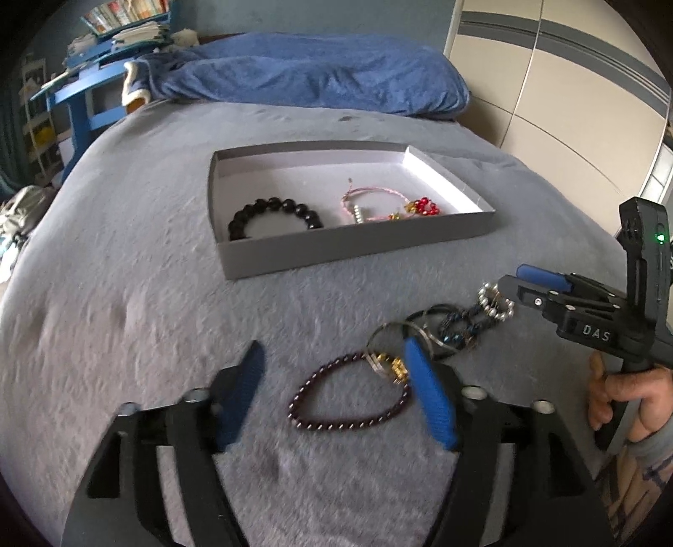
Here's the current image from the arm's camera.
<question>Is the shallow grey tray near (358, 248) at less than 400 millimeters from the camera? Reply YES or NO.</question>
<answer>YES</answer>
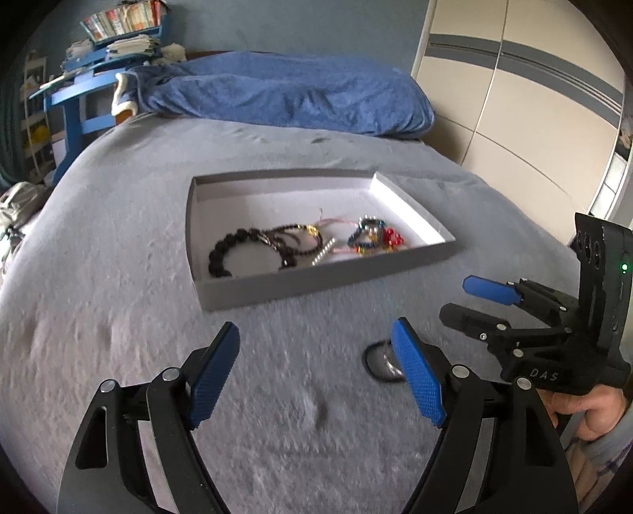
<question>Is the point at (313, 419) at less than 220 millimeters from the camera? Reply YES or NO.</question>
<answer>YES</answer>
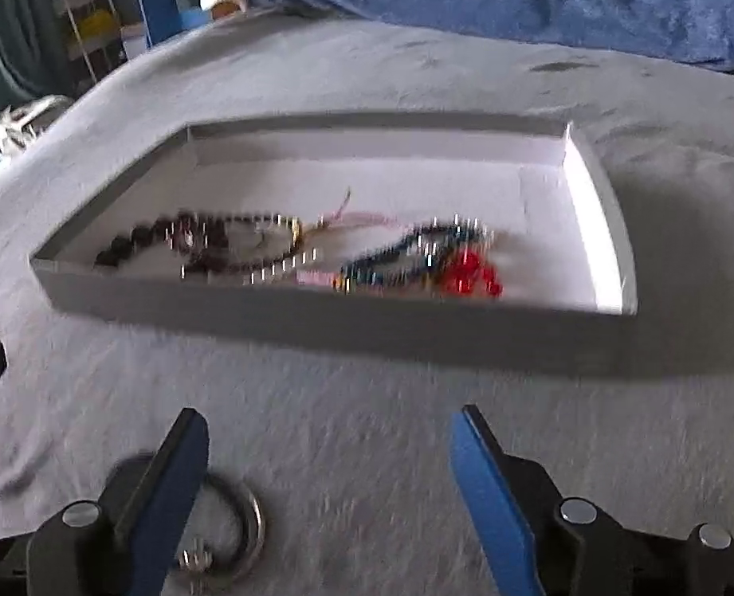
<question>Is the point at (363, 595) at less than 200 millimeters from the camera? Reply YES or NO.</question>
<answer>YES</answer>
